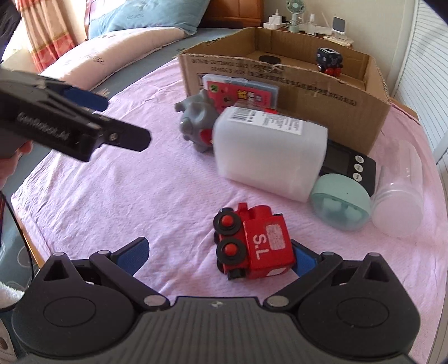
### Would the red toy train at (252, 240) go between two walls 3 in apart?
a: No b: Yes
b: Yes

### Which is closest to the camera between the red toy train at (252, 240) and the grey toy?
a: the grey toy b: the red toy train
b: the red toy train

